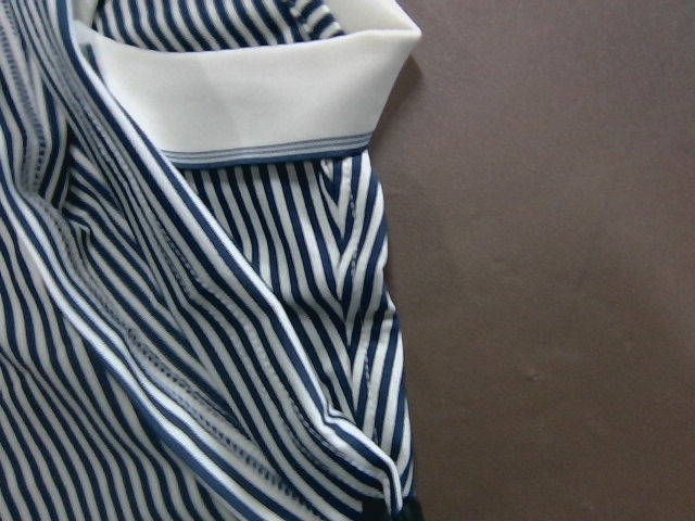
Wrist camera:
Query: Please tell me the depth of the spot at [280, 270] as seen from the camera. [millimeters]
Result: 165mm
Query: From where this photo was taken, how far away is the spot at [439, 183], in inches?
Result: 6.4in
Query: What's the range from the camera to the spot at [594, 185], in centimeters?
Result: 15.5cm
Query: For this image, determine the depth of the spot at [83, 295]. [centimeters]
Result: 17.2cm
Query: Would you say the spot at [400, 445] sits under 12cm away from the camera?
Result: No
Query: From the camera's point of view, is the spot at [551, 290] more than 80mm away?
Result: Yes
